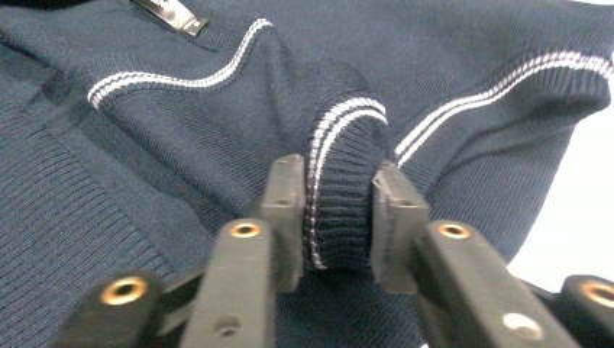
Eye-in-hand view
- the surface at column 359, row 312 depth from viewpoint (centimetres): 9.6
- the surface at column 524, row 264 depth (centimetres): 12.3
- the surface at column 309, row 92 depth (from camera) (centimetres): 12.4
- measured depth of the surface at column 70, row 274 (centimetres): 11.6
- depth diff the surface at column 571, row 266 - the surface at column 390, row 215 (centimetres): 5.0
- the surface at column 390, row 215 → the surface at column 359, row 312 length (centimetres): 3.8
- the surface at column 67, row 308 depth estimate (centimetres): 10.4
